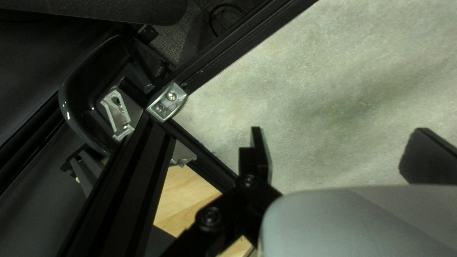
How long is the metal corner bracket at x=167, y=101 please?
About 3.5 centimeters
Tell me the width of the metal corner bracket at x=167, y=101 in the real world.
About 2.0 centimeters
